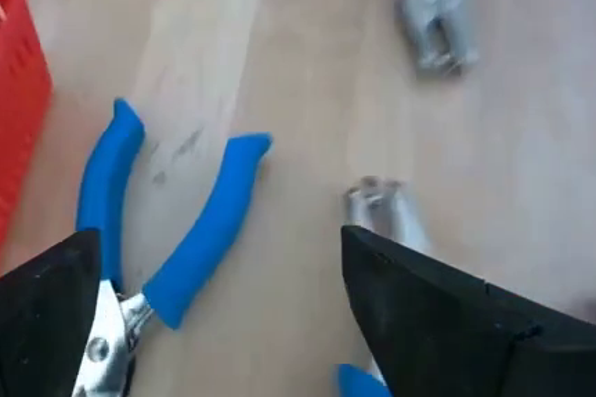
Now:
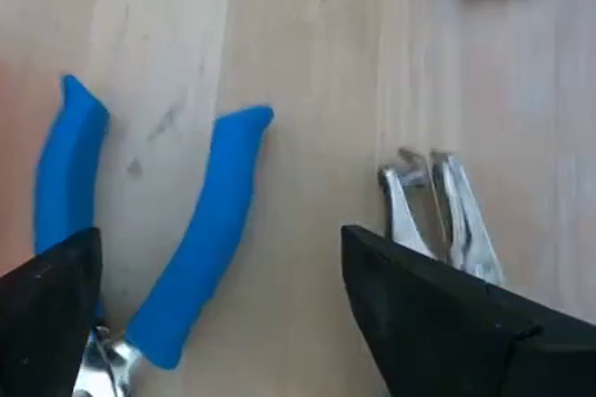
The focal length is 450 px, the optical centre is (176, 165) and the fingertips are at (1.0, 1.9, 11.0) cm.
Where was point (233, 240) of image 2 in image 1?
[231, 233]
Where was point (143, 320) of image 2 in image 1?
[154, 287]
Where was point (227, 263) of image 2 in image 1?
[226, 250]
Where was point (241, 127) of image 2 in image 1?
[246, 148]
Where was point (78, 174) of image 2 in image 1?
[118, 173]
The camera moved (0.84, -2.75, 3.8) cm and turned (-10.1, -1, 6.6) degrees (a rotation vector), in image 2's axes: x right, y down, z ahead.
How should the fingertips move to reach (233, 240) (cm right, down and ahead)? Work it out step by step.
Match in image 1: (231, 233)
Lens distortion: small
With the camera's turn undone = (231, 233) rotated by (10.1, 1, -6.6) degrees = (241, 146)
Shift in y = 146 − 240 = -94 px
Pixels from centre = 146 − 165 = -19 px
Depth = (focal length × move down − pixels from centre × move ahead) / shift = (450 × (-2.75) − (-19) × 3.8) / (-94) = (-1237.5 − (-72.2)) / (-94) = -1165.3 / (-94) = 12.4 cm
Right of the camera = (x − centre x) × depth / focal length = (233 − 176) × 12.4 / 450 = 1.6 cm
Down from the camera = (y − centre y) × depth / focal length = (240 − 165) × 12.4 / 450 = 2.1 cm
Offset = (right, down, depth) − fingertips = (1.6, 2.1, 12.4) − (1.0, 1.9, 11.0) = (0.6, 0.2, 1.4) cm
Between the fingers? maybe
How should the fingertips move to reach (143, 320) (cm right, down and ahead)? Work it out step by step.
Match in image 1: (154, 287)
Lens distortion: small
With the camera's turn undone = (154, 287) rotated by (10.1, 1, -6.6) degrees = (172, 206)
Shift in y = 206 − 320 = -114 px
Pixels from centre = 206 − 165 = 41 px
Depth = (focal length × move down − pixels from centre × move ahead) / shift = (450 × (-2.75) − 41 × 3.8) / (-114) = (-1237.5 − 155.8) / (-114) = -1393.3 / (-114) = 12.2 cm
Right of the camera = (x − centre x) × depth / focal length = (143 − 176) × 12.2 / 450 = -0.9 cm
Down from the camera = (y − centre y) × depth / focal length = (320 − 165) × 12.2 / 450 = 4.2 cm
Offset = (right, down, depth) − fingertips = (-0.9, 4.2, 12.2) − (1.0, 1.9, 11.0) = (-1.9, 2.3, 1.2) cm
Between the fingers? no
